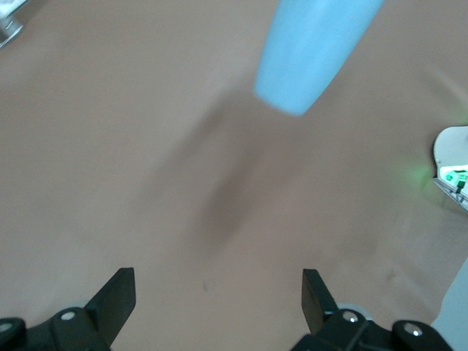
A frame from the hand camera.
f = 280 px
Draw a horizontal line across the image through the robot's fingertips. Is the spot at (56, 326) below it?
yes
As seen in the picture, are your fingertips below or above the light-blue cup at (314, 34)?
below
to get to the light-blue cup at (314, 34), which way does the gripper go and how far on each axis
87 millimetres right, then 192 millimetres up, then 128 millimetres forward
